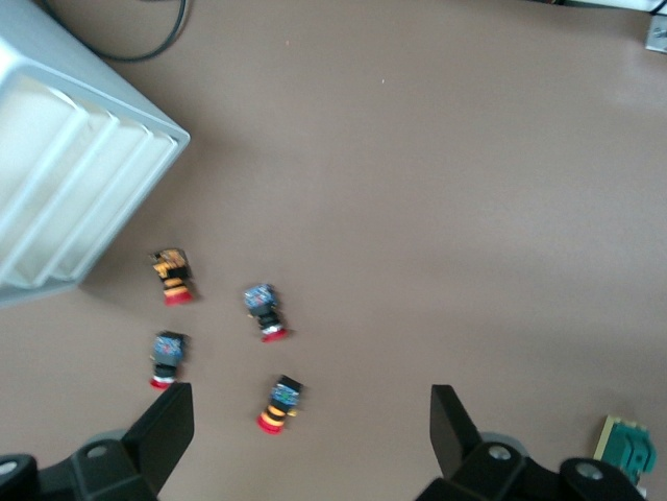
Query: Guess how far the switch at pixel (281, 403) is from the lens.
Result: 569 mm
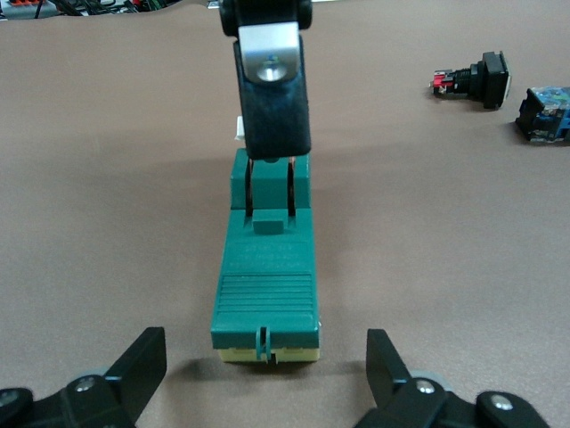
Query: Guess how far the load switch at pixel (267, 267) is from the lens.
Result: 156 mm
